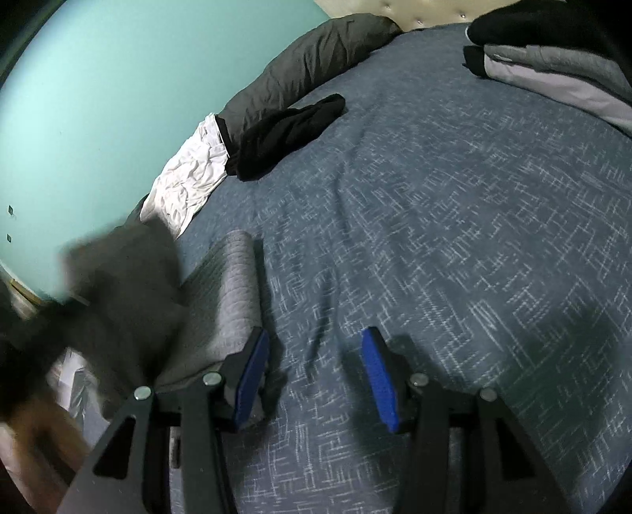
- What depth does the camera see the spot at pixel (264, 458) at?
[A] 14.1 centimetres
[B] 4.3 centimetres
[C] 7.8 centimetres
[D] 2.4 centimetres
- A
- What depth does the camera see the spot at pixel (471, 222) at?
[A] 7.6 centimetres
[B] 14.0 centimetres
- B
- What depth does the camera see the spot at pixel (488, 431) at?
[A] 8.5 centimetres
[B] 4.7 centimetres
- B
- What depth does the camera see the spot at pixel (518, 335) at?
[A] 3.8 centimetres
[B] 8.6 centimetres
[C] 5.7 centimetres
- B
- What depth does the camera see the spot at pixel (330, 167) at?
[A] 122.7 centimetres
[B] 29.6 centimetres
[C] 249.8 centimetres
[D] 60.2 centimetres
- B
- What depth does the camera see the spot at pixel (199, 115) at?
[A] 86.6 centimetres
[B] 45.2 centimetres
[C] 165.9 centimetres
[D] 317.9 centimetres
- A
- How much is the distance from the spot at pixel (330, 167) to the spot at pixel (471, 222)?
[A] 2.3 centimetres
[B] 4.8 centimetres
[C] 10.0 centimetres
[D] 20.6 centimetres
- D
